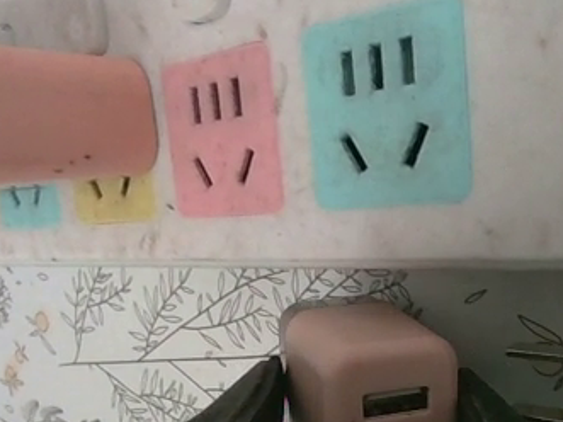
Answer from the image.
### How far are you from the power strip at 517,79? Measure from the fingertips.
2.9 inches.

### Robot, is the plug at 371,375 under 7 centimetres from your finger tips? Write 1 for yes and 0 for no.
1

